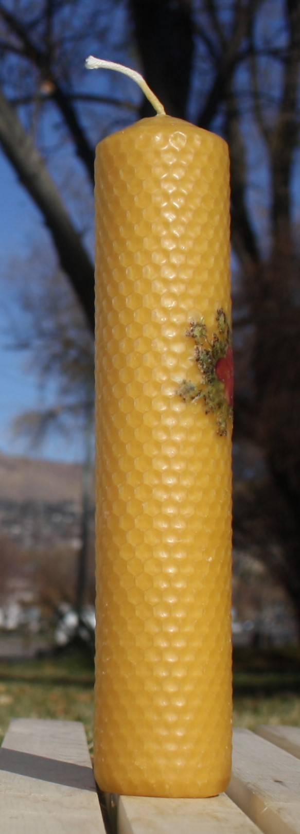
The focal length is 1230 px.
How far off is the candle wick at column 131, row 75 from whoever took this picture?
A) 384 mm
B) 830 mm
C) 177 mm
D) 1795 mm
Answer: A
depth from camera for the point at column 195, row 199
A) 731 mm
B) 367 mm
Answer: B
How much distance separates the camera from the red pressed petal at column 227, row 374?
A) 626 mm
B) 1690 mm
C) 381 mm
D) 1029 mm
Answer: C
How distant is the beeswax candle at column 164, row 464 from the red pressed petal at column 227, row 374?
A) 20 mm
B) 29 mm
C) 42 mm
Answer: C
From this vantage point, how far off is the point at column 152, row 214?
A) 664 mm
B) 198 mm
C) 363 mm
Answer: C
